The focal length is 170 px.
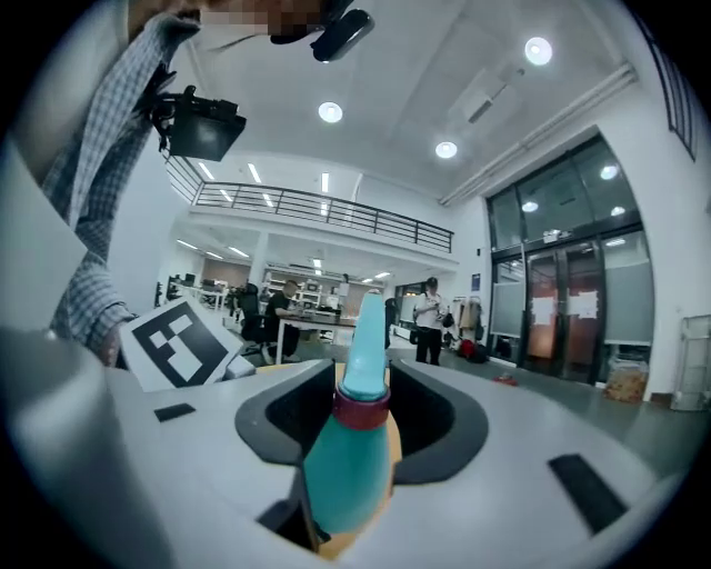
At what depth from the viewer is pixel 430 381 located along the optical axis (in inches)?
2.60

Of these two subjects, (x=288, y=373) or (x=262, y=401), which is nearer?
(x=262, y=401)

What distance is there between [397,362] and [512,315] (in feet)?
15.209

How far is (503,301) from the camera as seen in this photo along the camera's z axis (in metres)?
3.353

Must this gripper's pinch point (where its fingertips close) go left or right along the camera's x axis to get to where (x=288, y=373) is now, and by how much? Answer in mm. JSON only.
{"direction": "left", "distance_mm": 27}

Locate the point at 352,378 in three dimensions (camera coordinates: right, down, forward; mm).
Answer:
(-4, 53, 85)

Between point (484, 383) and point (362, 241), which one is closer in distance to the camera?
point (484, 383)

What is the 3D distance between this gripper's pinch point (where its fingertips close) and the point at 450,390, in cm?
6.7

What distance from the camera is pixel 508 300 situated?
3.234 m

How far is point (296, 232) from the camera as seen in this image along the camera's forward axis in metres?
3.838

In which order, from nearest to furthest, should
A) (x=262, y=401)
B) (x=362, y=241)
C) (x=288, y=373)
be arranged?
(x=262, y=401) < (x=288, y=373) < (x=362, y=241)

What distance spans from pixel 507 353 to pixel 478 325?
0.988 meters

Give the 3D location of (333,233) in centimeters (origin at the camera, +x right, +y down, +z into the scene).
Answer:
(-63.9, -117.1, 403.4)

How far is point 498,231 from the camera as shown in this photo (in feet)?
12.143

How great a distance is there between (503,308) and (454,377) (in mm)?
4775

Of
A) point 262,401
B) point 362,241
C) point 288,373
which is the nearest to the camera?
point 262,401

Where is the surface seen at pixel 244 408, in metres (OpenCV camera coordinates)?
(-0.040, 0.044, 0.044)

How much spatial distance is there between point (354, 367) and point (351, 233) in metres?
4.155

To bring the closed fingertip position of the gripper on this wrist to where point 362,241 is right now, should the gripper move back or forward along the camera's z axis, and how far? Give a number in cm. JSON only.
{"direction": "forward", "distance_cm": 407.0}

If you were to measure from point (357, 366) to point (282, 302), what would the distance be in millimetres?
2518

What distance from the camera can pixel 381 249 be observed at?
427.4cm

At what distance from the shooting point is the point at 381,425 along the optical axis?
0.077 metres

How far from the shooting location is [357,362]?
0.306 ft

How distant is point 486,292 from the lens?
3.645m

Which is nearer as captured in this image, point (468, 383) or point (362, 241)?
point (468, 383)

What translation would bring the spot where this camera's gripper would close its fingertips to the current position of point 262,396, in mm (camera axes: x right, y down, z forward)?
(-30, -9, -55)

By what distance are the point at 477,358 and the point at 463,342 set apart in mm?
498
